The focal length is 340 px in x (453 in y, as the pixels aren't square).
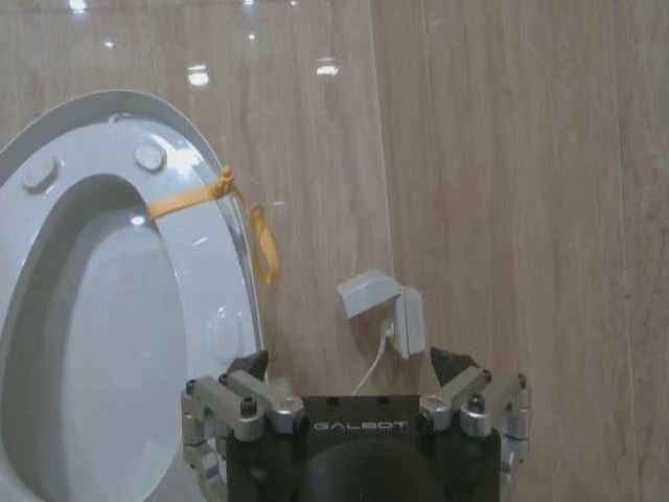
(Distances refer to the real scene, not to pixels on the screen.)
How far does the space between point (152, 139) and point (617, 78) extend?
48.3cm

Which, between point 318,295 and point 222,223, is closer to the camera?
point 222,223

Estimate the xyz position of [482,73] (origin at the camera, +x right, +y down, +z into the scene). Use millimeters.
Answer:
(179, -170, 415)

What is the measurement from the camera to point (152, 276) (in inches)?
17.34

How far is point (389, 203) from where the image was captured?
79.2 centimetres

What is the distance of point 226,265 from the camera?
0.405 meters

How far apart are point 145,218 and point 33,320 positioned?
14.8 cm

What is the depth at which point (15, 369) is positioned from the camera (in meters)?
0.373

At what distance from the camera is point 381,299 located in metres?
0.631

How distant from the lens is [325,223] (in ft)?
2.536

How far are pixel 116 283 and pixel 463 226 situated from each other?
0.476m

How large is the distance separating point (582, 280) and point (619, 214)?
2.19 inches

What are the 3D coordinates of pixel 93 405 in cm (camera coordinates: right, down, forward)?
(-30.6, 13.9, 42.0)

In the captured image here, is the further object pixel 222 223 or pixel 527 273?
pixel 222 223

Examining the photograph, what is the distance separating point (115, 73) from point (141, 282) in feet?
1.531

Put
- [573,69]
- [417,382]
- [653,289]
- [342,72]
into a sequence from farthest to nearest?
[342,72]
[417,382]
[573,69]
[653,289]

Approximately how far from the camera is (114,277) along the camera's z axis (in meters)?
0.435

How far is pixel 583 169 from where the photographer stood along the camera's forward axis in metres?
0.290

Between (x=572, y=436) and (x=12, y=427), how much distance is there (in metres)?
0.582

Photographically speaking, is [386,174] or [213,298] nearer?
[213,298]

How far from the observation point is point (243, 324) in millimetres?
396

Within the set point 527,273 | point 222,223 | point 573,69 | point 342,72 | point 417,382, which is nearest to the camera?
point 573,69

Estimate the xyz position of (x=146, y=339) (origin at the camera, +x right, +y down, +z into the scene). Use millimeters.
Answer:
(-247, 79, 436)
